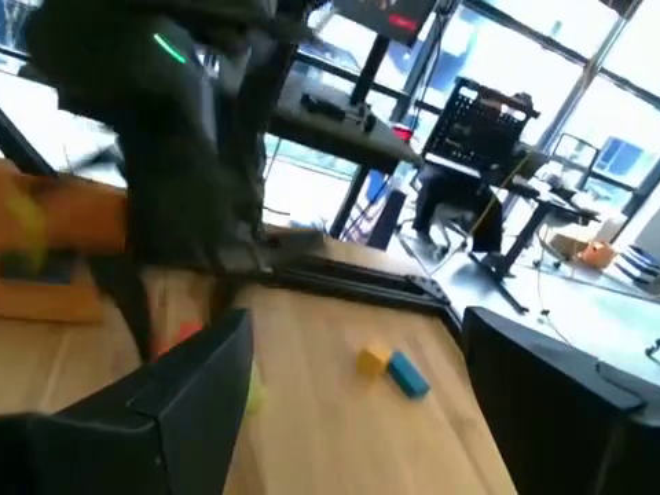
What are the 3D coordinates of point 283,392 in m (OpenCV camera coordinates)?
(-0.046, 0.143, 0.440)

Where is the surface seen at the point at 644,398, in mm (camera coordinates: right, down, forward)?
(44, 21, 63)

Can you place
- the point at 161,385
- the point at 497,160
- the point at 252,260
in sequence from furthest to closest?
1. the point at 497,160
2. the point at 252,260
3. the point at 161,385

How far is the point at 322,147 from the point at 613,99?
160.10 inches

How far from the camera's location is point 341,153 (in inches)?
37.70

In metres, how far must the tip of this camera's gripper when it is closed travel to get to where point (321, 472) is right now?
0.32

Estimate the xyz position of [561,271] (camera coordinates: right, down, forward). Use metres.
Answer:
(2.124, 0.221, 4.127)

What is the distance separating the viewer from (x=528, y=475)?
0.08 m

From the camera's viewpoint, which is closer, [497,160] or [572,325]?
[497,160]

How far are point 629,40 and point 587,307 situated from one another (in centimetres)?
222.9

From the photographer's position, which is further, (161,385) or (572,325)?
(572,325)

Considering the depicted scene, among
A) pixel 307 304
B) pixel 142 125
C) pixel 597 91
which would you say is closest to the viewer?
pixel 142 125

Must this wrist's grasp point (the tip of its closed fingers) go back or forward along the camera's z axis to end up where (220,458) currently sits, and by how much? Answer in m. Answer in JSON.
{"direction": "back", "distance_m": 0.027}

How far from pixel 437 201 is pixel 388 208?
668 mm

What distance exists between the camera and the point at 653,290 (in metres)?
4.58

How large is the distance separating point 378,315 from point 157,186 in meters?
0.45

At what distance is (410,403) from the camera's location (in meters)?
0.50

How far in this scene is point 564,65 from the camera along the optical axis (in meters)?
3.67

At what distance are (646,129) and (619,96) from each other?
20.18 inches

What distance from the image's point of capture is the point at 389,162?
0.99 m

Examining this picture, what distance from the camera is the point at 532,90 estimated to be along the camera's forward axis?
373.5 cm

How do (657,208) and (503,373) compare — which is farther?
(657,208)

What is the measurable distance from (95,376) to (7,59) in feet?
10.16

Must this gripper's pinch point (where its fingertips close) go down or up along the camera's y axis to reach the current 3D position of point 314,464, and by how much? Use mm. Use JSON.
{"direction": "down", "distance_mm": 168}

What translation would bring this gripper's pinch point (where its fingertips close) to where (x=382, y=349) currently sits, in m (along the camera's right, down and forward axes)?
(0.052, 0.099, 0.410)

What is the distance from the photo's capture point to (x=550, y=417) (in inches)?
2.85

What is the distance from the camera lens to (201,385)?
7.2cm
